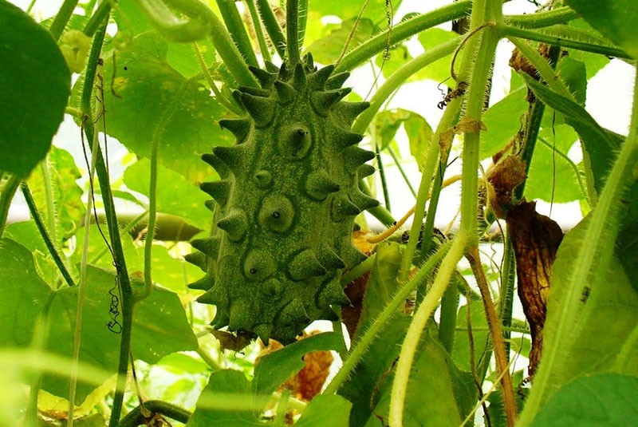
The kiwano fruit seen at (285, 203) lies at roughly 431 mm from the camera.
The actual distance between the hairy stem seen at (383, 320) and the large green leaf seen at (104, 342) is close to 148 mm.
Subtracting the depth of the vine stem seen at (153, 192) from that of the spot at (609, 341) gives -82 mm.
